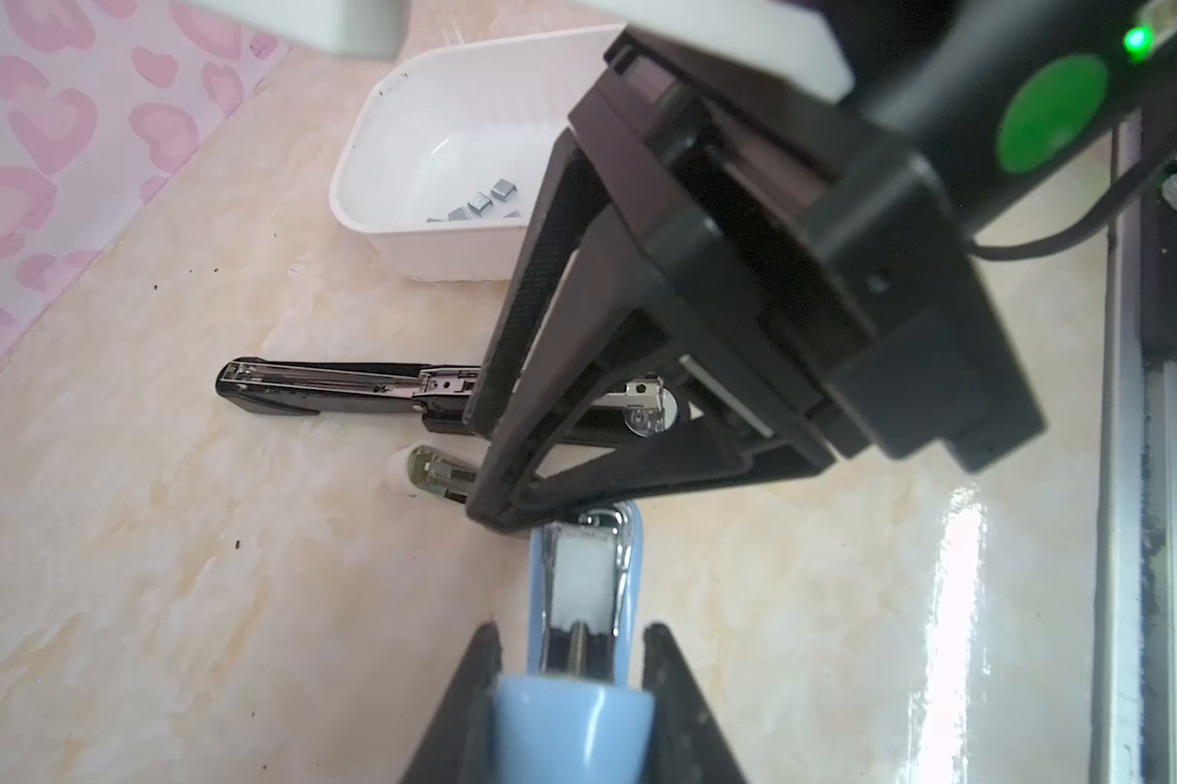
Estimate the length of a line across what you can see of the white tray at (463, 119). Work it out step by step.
Physical size ≈ 17.4 cm
Opposite edges: (401, 272), (504, 39)
Size in pixels = √((504 − 401)² + (272 − 39)²) = 255 px
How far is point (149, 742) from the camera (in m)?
0.256
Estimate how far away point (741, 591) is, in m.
0.235
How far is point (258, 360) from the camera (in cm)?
32.6
